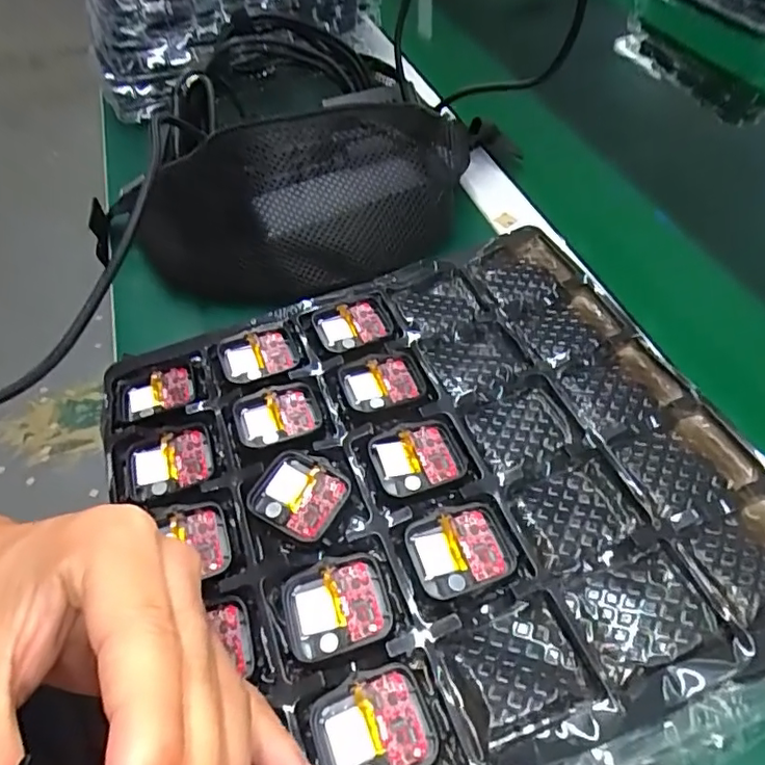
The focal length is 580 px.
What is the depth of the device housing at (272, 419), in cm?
29.9
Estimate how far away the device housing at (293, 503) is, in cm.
26.9
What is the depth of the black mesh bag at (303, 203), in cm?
41.5
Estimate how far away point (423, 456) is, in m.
0.28
